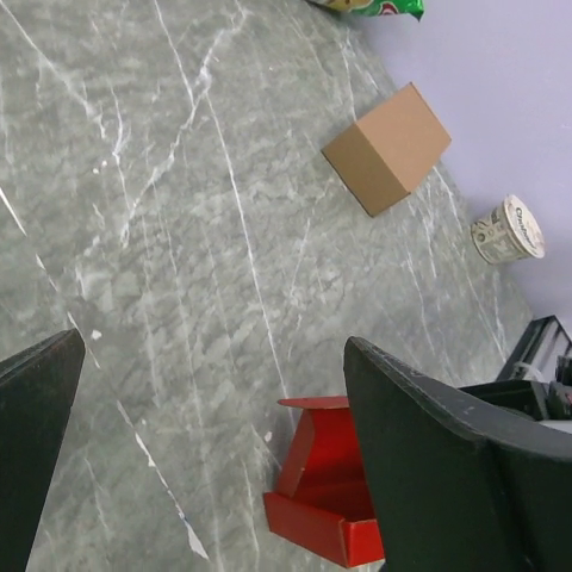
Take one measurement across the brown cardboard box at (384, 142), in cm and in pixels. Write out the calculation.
Real span ≈ 8.9 cm
Opposite edges: (365, 116), (416, 185)
Apparent span = √((416 - 365)² + (185 - 116)²) = 86 px
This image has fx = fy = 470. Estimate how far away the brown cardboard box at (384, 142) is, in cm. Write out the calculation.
Depth = focal length · real span / apparent span = 470 · 8.9 / 86 = 48.6 cm
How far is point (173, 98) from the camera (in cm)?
40.5
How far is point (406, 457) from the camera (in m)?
0.095
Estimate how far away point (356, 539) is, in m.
0.243
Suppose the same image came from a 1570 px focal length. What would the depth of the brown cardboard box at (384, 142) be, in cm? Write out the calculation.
Depth = focal length · real span / apparent span = 1570 · 8.9 / 86 = 162.5 cm
